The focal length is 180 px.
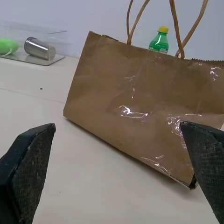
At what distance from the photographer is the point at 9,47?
1.872 ft

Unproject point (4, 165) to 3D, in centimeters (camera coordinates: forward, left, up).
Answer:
(6.0, 3.7, -1.8)

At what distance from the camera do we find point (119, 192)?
19.5 cm

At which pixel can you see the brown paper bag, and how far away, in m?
(150, 100), 0.239 m

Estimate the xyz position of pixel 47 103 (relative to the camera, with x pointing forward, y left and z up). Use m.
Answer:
(0.344, 0.122, 0.016)

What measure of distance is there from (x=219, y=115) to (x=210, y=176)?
14.4cm

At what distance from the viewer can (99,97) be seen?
0.884 ft

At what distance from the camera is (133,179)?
0.707 feet

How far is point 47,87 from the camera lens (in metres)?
0.411

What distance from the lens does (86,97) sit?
278 millimetres

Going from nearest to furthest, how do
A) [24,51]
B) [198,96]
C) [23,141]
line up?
[23,141]
[198,96]
[24,51]

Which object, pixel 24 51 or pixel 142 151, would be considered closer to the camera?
pixel 142 151

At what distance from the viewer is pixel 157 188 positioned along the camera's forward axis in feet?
0.690

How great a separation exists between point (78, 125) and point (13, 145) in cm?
22.7

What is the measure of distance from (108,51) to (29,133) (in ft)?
0.694

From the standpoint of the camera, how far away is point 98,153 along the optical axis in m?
0.244

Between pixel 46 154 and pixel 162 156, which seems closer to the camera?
pixel 46 154

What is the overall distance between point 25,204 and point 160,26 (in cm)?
68.6
